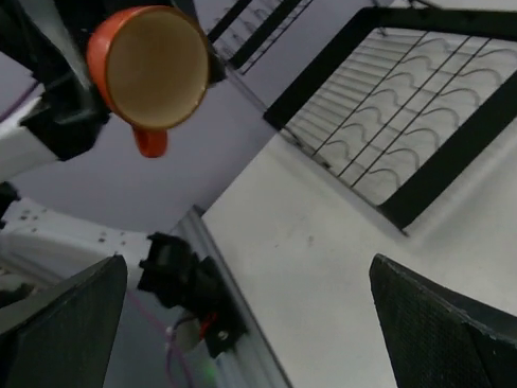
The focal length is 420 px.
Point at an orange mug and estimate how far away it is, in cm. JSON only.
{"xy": [146, 54], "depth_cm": 20.9}
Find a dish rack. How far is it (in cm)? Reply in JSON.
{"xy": [400, 104], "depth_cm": 60.9}
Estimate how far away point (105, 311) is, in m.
0.124
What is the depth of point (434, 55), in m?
0.617
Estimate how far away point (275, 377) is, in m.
0.505
